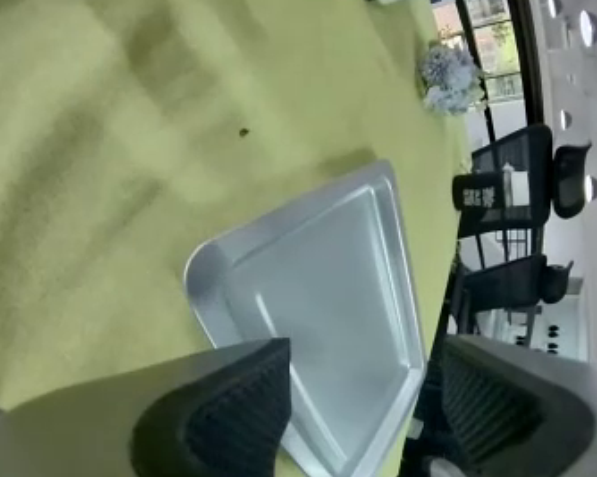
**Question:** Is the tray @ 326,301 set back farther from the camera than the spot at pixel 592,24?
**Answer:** no

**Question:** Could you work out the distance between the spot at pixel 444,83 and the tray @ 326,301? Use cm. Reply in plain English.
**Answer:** From the spot at pixel 444,83 to the tray @ 326,301 it is 37.8 cm.

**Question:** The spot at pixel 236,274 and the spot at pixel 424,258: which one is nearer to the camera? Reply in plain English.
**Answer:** Of the spot at pixel 236,274 and the spot at pixel 424,258, the shallower in depth is the spot at pixel 236,274.

